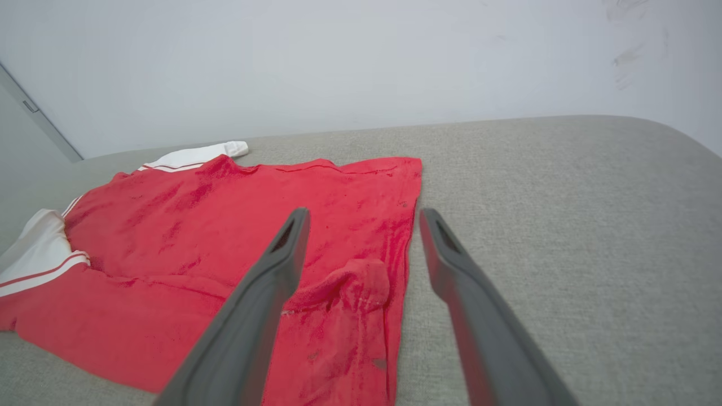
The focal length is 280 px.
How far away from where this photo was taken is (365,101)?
1.866 ft

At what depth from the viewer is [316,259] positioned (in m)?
0.217

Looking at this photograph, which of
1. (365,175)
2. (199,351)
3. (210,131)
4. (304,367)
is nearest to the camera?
(199,351)

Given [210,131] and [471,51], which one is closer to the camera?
[471,51]

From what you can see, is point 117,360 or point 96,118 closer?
point 117,360

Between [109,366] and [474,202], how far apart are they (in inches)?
11.83

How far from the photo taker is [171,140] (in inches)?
29.14

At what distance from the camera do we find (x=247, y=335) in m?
0.061

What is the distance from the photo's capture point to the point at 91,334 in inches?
7.70

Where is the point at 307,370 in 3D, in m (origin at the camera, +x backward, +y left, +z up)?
(-0.151, 0.029, -0.095)

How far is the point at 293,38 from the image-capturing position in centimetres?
51.9

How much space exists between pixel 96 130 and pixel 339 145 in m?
0.861

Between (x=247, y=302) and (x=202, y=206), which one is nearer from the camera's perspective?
(x=247, y=302)

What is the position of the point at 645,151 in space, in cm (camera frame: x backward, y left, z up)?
(-27.2, -29.5, 4.9)

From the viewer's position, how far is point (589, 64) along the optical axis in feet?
1.481

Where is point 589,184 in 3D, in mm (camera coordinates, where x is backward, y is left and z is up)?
(-241, -205, 13)

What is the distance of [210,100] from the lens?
2.098 ft

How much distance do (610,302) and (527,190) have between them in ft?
0.355

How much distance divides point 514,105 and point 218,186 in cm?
52.4

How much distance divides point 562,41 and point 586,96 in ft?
0.369

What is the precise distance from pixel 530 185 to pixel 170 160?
18.08 inches

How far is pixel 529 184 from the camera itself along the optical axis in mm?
250

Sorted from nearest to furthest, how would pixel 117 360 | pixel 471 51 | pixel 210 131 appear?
pixel 117 360 → pixel 471 51 → pixel 210 131
